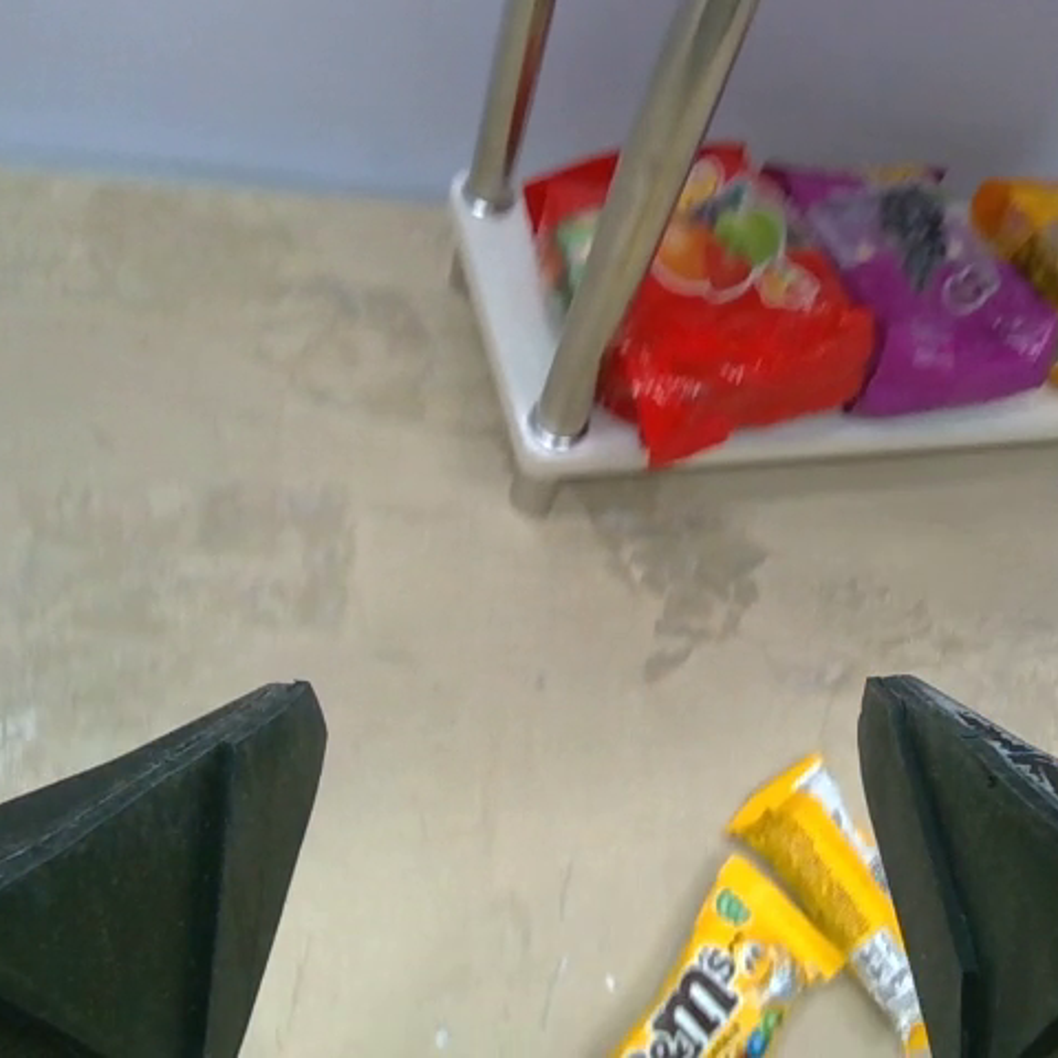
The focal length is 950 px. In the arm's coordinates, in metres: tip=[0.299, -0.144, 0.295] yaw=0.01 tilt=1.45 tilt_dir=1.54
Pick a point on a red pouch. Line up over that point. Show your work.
Red pouch: pixel (732, 333)
Going straight down, the gripper lands at: (406, 1002)
Gap right in the picture ≈ 0.097 m
Gap up in the picture ≈ 0.262 m
Picture right, in the arm's axes = (cos(yaw), sin(yaw)) = (cos(0.01), sin(0.01)) = (1.000, 0.010)
Picture up, in the arm's axes = (-sin(yaw), cos(yaw)) = (-0.010, 1.000)
Move = gap right * picture right + gap up * picture up = 0.097 * (1.000, 0.010) + 0.262 * (-0.010, 1.000) = (0.094, 0.263) m
New position = tip + move = (0.299, -0.144) + (0.094, 0.263) = (0.393, 0.119) m
Distance to move = sqrt(0.094^2 + 0.263^2) = 0.279 m
Already lined up (within 0.02 m)? 0.279 >= 0.02, so no
